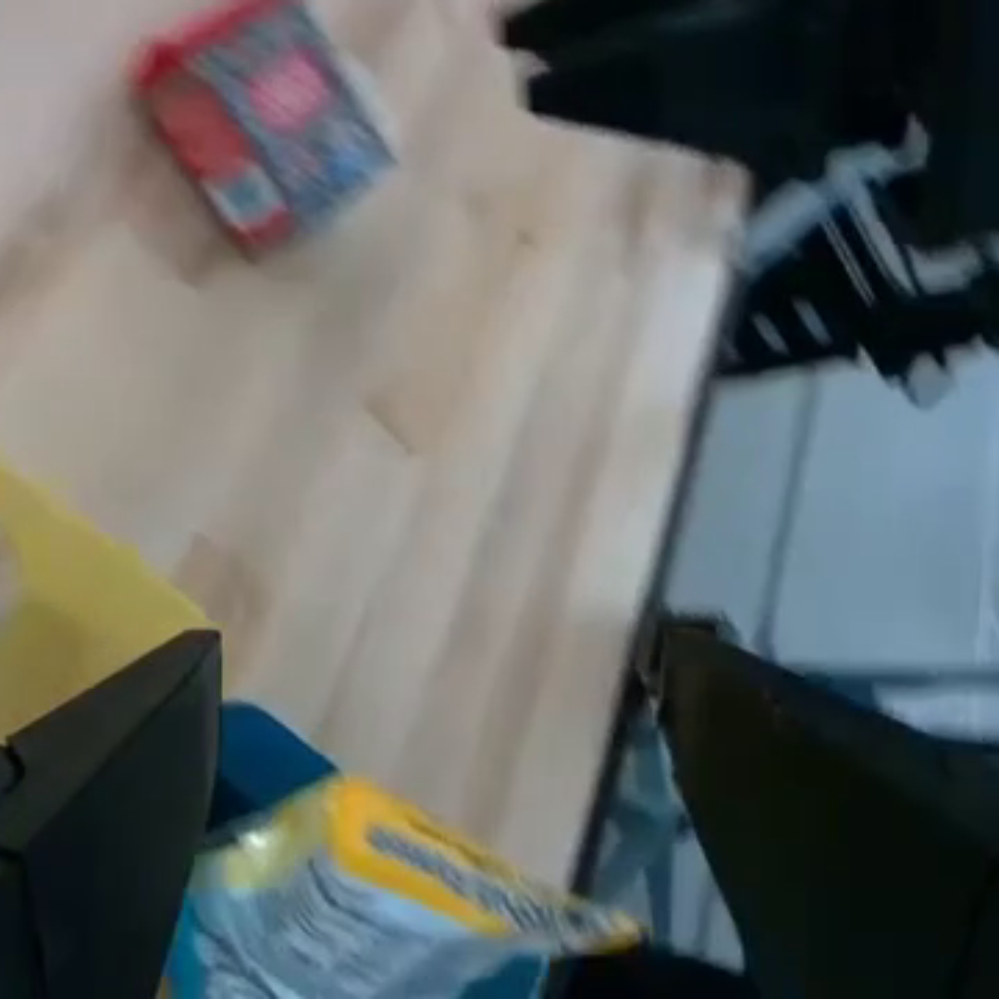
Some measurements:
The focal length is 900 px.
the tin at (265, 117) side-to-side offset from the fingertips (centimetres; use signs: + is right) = -5
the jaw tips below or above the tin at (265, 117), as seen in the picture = below
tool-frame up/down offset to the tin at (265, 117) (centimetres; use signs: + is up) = 8
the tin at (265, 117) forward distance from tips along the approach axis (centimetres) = 25
